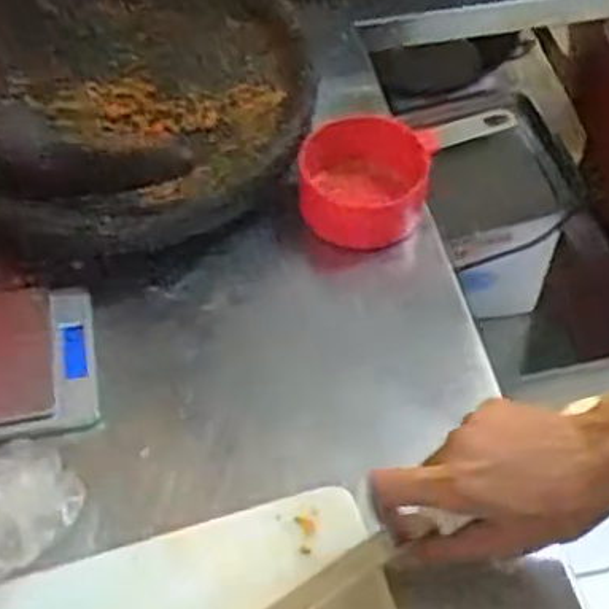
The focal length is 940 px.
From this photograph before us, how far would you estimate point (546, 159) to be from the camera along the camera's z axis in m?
1.405

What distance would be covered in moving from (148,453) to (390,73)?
865 mm

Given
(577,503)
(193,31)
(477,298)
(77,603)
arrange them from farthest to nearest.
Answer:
(477,298) > (193,31) > (77,603) > (577,503)

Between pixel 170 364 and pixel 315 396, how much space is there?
0.098 m

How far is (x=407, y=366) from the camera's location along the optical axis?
2.089 ft

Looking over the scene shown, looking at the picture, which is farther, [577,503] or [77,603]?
[77,603]

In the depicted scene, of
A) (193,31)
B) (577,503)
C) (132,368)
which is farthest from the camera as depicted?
(193,31)

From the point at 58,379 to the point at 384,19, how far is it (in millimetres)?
425

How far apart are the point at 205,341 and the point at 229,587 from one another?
17.5 cm

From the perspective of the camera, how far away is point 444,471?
0.465m

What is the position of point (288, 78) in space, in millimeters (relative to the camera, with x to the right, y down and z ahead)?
(-12, -174, 732)

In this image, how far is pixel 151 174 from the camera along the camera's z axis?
632mm

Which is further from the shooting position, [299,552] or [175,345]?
[175,345]

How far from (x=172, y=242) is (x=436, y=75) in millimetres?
830

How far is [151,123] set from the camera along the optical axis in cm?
71.6

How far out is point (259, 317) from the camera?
647mm

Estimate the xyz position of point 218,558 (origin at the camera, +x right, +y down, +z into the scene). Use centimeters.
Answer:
(-4.9, 14.4, 53.4)

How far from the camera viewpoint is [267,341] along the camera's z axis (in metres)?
0.642

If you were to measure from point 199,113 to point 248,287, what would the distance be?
0.506ft

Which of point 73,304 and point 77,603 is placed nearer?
point 77,603

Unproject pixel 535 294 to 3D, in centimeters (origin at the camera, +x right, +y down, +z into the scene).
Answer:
(36.9, -1.5, 150.3)

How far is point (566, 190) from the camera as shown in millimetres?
1441

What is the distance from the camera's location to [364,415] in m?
0.623
